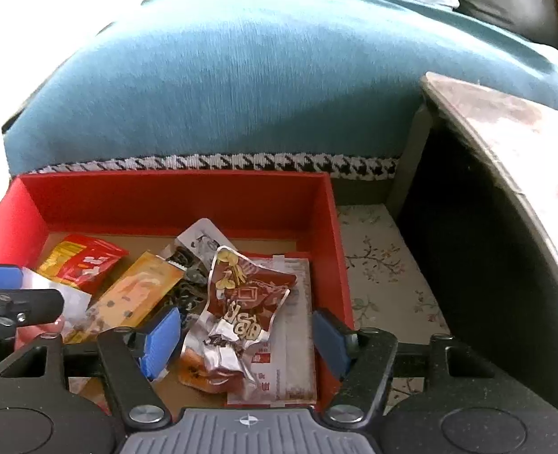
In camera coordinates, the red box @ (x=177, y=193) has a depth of 26.6 cm.
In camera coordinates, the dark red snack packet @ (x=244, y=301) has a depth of 22.2 cm.
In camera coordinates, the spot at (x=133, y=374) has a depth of 6.6 cm.
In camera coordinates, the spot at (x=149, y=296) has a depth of 22.5 cm.
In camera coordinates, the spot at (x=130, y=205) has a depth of 27.2 cm.
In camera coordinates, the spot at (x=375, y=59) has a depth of 24.8 cm.
